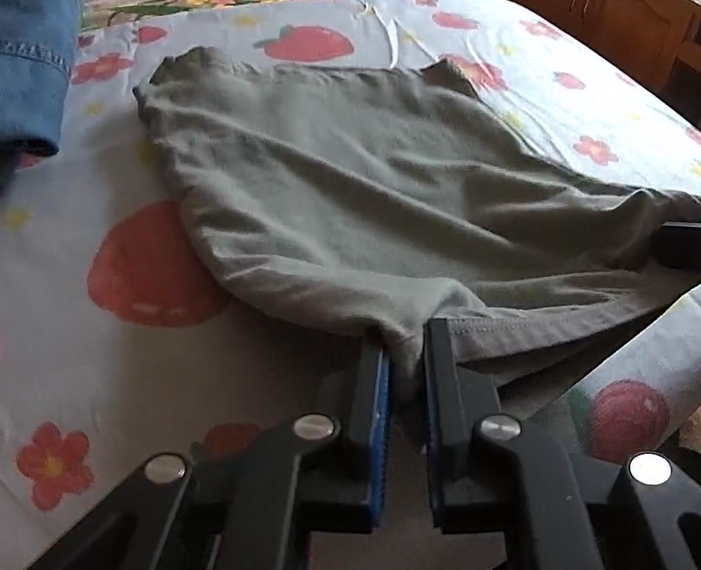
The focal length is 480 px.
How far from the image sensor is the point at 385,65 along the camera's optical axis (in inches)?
13.62

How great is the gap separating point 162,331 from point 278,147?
10.9 cm

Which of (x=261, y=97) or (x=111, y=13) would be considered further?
(x=111, y=13)

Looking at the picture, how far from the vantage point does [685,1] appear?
2.973 feet

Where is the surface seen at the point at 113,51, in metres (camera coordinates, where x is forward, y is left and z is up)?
(0.343, 0.211, 0.188)

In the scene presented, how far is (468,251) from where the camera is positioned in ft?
0.697

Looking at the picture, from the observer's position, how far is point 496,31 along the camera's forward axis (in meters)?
0.420

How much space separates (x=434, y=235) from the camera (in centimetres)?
21.7

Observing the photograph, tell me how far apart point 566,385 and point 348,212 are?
0.417 ft

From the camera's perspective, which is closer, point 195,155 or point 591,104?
point 195,155

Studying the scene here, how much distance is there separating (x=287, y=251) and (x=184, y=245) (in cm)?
6.0

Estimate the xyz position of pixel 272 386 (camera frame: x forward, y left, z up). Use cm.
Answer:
(17.9, 3.0, -3.9)

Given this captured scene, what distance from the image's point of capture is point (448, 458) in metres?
0.076

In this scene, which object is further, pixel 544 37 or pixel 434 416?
pixel 544 37

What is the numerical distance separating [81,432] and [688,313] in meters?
0.281

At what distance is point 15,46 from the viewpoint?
20.0cm

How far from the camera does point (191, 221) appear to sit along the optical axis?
0.205 meters
